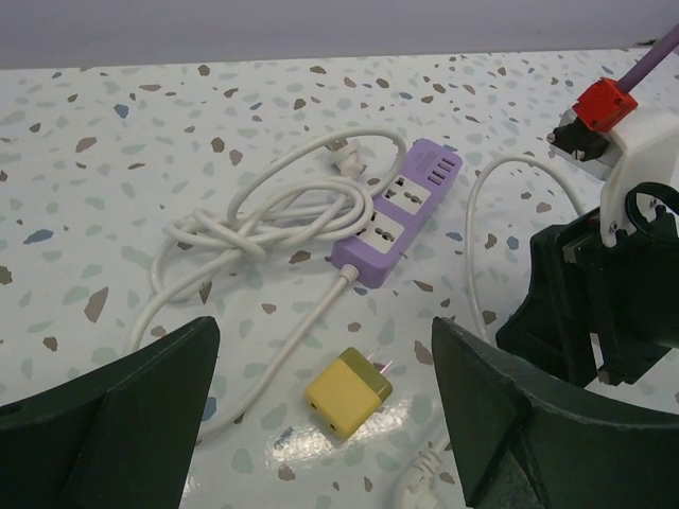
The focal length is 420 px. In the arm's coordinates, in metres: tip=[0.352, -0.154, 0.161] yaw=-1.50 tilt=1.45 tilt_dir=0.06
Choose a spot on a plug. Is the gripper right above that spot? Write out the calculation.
Plug: pixel (347, 392)
Spot straight below the gripper: (303, 424)
Offset right in the picture ≈ 0.025 m
Offset up in the picture ≈ 0.014 m
Picture right, in the arm's axes = (cos(yaw), sin(yaw)) = (cos(-1.50), sin(-1.50)) = (0.071, -0.997)
Picture up, in the arm's axes = (-sin(yaw), cos(yaw)) = (0.997, 0.071)
Move = offset right · picture right + offset up · picture up = 0.025 · (0.071, -0.997) + 0.014 · (0.997, 0.071) = (0.016, -0.024) m
Goal = tip + move = (0.352, -0.154) + (0.016, -0.024) = (0.368, -0.178) m
Distance to move = √(0.016² + (-0.024)²) = 0.029 m
Lined up (within 0.02 m)? 0.029 ≥ 0.02, so no
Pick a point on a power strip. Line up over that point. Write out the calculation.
Power strip: pixel (406, 204)
Spot straight below the gripper: (303, 424)
Offset right in the picture ≈ 0.074 m
Offset up in the picture ≈ 0.171 m
Picture right, in the arm's axes = (cos(yaw), sin(yaw)) = (cos(-1.50), sin(-1.50)) = (0.071, -0.997)
Picture up, in the arm's axes = (-sin(yaw), cos(yaw)) = (0.997, 0.071)
Move = offset right · picture right + offset up · picture up = 0.074 · (0.071, -0.997) + 0.171 · (0.997, 0.071) = (0.176, -0.062) m
Goal = tip + move = (0.352, -0.154) + (0.176, -0.062) = (0.528, -0.216) m
Distance to move = √(0.176² + (-0.062)²) = 0.187 m
Lined up before the move (within 0.02 m)? 0.187 ≥ 0.02, so no
